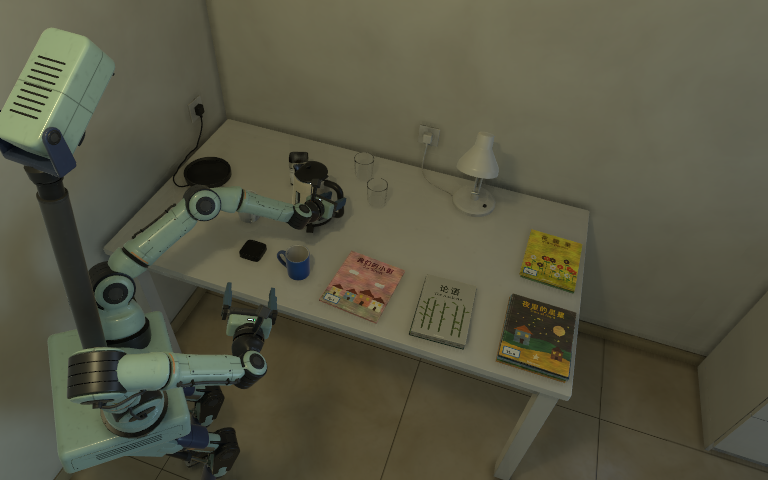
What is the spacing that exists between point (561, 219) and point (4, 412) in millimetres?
1997

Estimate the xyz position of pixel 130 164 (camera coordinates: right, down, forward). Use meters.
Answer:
(-0.893, -0.266, 1.900)

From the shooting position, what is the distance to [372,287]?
5.886ft

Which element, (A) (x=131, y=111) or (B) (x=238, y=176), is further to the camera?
(B) (x=238, y=176)

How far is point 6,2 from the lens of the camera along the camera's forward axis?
131.0 cm

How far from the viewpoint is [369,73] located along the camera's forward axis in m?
2.045

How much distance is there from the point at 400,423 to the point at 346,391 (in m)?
0.272

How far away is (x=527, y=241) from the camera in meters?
1.997

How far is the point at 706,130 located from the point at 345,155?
52.30 inches

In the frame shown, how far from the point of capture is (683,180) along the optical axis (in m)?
1.933

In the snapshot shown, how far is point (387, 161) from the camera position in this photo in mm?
2275

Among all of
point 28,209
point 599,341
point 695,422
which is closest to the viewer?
point 28,209

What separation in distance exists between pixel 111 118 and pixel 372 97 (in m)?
0.929

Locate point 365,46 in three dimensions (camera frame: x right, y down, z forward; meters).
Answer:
(-0.068, -0.708, 1.973)

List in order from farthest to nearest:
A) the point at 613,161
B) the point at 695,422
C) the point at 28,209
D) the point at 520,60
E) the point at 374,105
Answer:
the point at 695,422 > the point at 374,105 > the point at 613,161 > the point at 520,60 > the point at 28,209

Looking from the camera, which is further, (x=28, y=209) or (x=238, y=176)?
(x=238, y=176)

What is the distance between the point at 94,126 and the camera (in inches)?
66.55

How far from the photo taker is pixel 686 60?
1.658 m

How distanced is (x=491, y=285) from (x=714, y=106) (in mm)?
910

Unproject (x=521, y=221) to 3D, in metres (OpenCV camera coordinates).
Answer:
(0.527, -0.071, 2.069)

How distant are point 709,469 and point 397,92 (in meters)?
1.982

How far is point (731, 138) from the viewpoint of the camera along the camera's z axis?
177.6 cm

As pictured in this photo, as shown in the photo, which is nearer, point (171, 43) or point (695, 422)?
point (171, 43)
